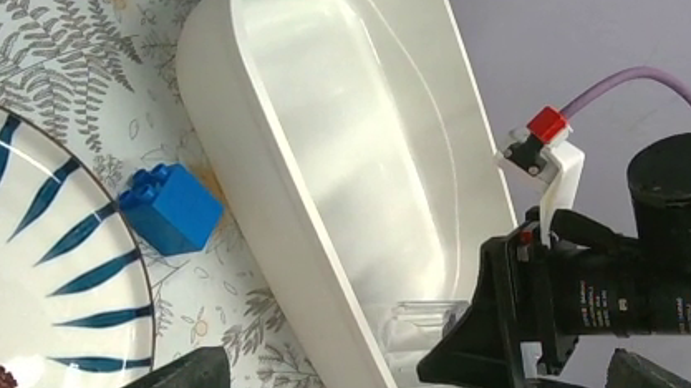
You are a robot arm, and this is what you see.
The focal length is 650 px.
[INFO] true width of the blue block @ (166, 204): 52 millimeters
[INFO] d(the blue block @ (166, 204), the plate @ (27, 279)): 75 millimeters
[INFO] shallower of the white tub and the blue block @ (166, 204): The blue block
